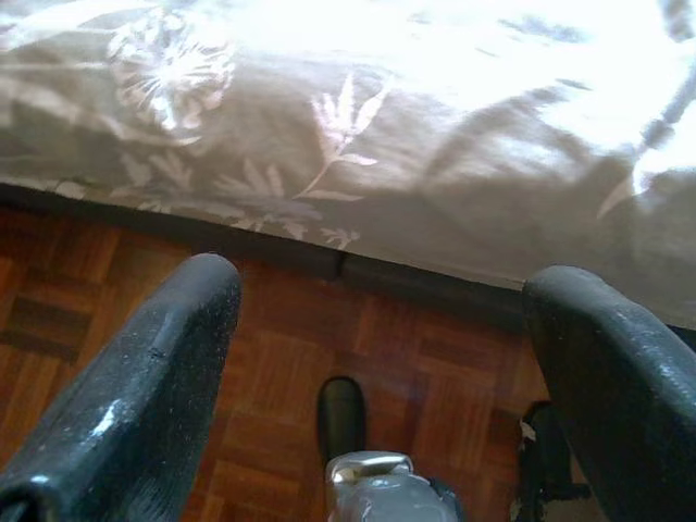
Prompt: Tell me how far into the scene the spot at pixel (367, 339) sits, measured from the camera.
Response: about 0.696 m

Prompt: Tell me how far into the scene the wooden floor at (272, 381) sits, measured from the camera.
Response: about 0.688 m

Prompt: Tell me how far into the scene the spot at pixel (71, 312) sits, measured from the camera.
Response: about 0.705 m

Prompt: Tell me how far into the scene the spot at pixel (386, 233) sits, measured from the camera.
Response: about 0.348 m

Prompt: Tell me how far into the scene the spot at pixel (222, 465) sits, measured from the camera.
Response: about 0.670 m

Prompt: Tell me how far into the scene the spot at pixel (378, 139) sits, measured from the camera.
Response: about 0.294 m

